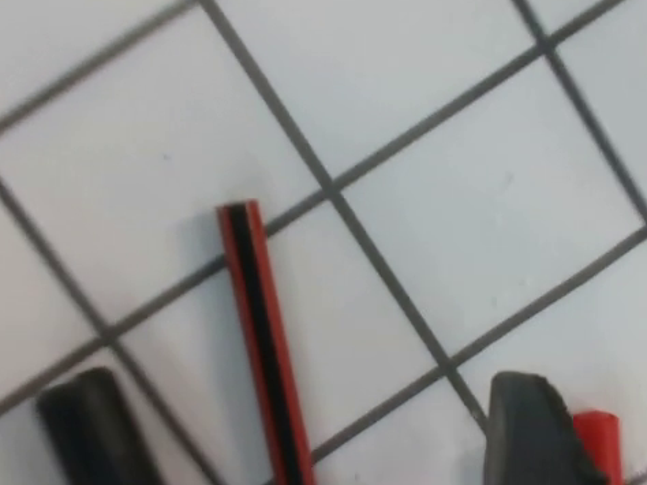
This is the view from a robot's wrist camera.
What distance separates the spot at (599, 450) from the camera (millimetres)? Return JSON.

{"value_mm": 150}

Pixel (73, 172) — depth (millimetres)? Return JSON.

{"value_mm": 145}

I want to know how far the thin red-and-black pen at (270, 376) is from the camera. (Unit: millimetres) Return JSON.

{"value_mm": 145}

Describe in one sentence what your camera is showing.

A slim red-and-black striped stick, like a pen or pencil, lies on white tiles with grey grout, with two dark gripper fingers at the bottom and a bright red object partly hidden behind the right one.

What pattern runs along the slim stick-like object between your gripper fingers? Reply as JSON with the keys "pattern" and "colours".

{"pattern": "lengthwise stripes", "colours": ["red", "black"]}

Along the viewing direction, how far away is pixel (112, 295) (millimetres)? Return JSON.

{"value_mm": 147}

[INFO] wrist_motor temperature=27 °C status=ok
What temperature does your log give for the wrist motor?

The log gives the wrist motor temperature as 27 °C.

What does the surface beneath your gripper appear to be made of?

Probably glazed ceramic tile

